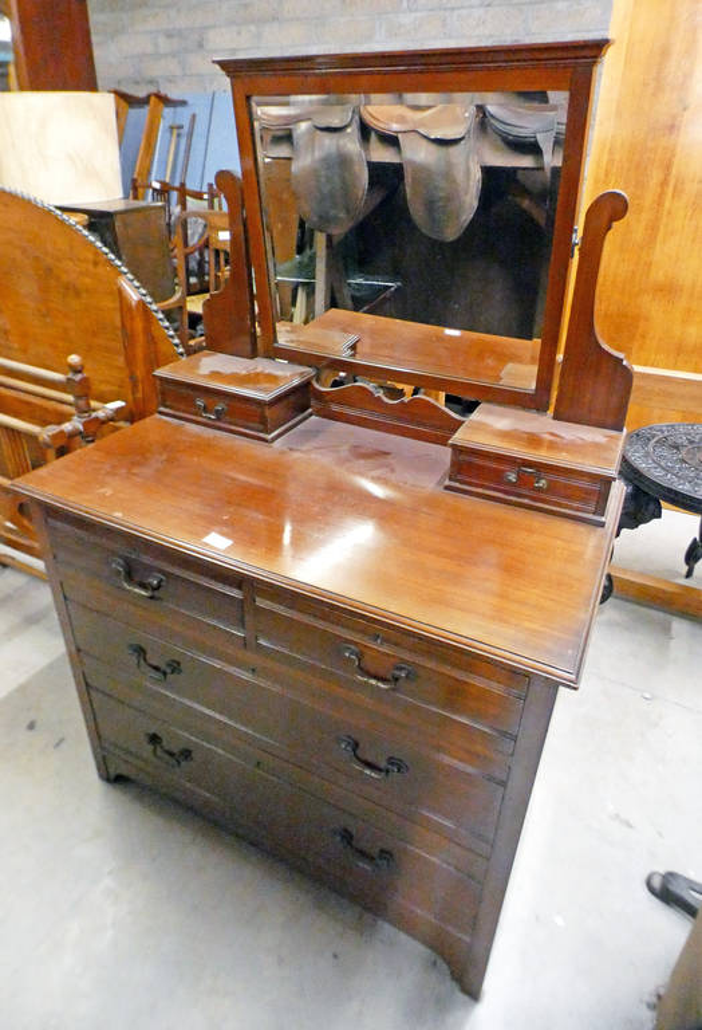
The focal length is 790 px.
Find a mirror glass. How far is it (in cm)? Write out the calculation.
Position in the image: (414, 223)
Edges: (256, 145), (545, 290)
Apparent size = √((545 − 256)² + (290 − 145)²) = 323 px
Physical size ≈ 63.0 cm
Distance from the camera = focal length × physical size / apparent size = 790 × 63.0 / 323 = 154.1 cm
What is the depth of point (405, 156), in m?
1.480
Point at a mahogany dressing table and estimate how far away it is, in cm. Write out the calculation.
Position in the image: (358, 546)
Edges: (304, 868), (438, 56)
Apparent size = √((438 − 304)² + (868 − 56)²) = 823 px
Physical size ≈ 152.0 cm
Distance from the camera = focal length × physical size / apparent size = 790 × 152.0 / 823 = 145.9 cm
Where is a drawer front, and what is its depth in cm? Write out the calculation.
Position in the image: (294, 728)
Edges: (77, 636), (495, 817)
Apparent size = √((495 − 77)² + (817 − 636)²) = 456 px
Physical size ≈ 85.9 cm
Distance from the camera = focal length × physical size / apparent size = 790 × 85.9 / 456 = 148.8 cm
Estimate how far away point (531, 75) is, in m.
1.302
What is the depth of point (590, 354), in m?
1.434
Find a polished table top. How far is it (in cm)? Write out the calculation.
Position in the image: (353, 534)
Edges: (36, 470), (594, 604)
Apparent size = √((594 − 36)² + (604 − 470)²) = 574 px
Physical size ≈ 100.2 cm
Distance from the camera = focal length × physical size / apparent size = 790 × 100.2 / 574 = 137.9 cm
